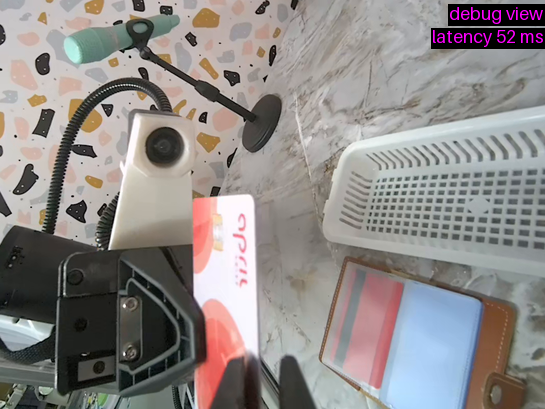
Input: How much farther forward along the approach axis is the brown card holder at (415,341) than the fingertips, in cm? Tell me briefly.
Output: About 12.7 cm along the axis.
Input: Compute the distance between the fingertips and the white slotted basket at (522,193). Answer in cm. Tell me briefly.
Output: Around 25.6 cm, I'd say.
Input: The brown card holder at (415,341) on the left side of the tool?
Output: No
